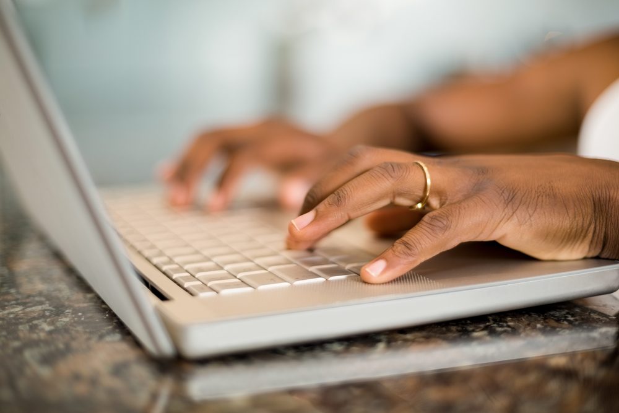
**Question:** Work out how far the laptop keyboard near 225,250 is from the keyboard key near 295,273. Reply in plain English.
**Answer:** The keyboard key near 295,273 lies at a distance from the laptop keyboard near 225,250 of about 61 mm.

**Question:** What is the true length of the keyboard key near 295,273, not its size in pixels? Reply in plain English.
**Answer:** The object referred to as the keyboard key near 295,273 is roughly 21 mm long.

**Question:** Can you estimate how long the gold ring near 426,188 is? Reply in plain English.
**Answer:** The actual length of the gold ring near 426,188 is close to 18 mm.

